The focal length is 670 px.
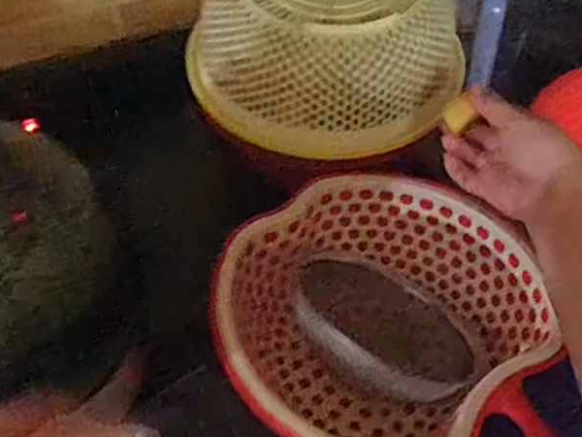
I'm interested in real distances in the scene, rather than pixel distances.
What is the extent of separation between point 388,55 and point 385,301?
22.5 cm

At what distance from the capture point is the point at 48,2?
72.7 cm

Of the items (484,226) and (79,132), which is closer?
(484,226)

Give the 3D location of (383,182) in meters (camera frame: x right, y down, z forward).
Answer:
(0.089, -0.035, 0.641)

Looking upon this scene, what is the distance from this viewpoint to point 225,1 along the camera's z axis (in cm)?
64.0

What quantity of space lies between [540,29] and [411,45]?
1.036 feet

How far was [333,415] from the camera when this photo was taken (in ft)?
1.858

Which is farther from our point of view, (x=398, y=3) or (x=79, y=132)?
(x=79, y=132)

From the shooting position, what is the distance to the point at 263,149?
2.122ft

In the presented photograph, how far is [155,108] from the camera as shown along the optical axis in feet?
2.852

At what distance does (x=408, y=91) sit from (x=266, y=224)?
185 millimetres

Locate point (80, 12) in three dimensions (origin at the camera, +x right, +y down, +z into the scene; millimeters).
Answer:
(-234, -229, 745)

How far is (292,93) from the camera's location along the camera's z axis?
0.610 metres

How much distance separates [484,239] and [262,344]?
226 millimetres

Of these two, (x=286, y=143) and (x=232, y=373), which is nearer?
(x=232, y=373)

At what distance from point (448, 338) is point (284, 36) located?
31.1cm

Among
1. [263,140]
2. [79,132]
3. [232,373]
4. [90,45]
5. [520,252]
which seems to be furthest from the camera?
[79,132]

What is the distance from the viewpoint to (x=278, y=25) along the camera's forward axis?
1.980 ft

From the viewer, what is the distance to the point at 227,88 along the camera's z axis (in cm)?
66.0

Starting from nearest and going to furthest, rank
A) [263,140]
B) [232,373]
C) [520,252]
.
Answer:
1. [232,373]
2. [520,252]
3. [263,140]

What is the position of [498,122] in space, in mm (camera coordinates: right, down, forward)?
(173, -80, 555)

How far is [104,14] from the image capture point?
758mm

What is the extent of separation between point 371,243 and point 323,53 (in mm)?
192
